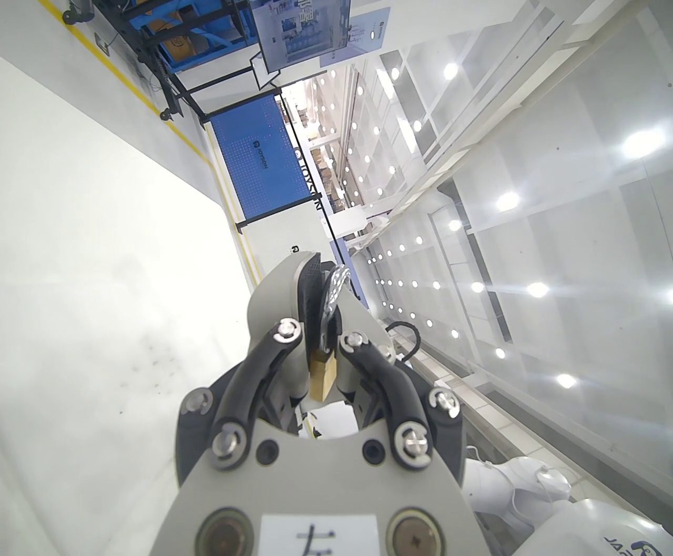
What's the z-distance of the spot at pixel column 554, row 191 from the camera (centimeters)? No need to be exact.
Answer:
roughly 314 cm
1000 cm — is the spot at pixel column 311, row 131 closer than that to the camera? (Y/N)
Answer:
Y
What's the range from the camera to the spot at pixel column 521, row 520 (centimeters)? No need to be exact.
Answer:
roughly 43 cm
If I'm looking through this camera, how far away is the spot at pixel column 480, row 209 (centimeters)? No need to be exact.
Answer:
roughly 415 cm
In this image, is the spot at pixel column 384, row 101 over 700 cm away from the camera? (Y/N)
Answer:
N
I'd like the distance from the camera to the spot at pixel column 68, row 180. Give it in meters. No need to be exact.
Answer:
roughly 0.24 m
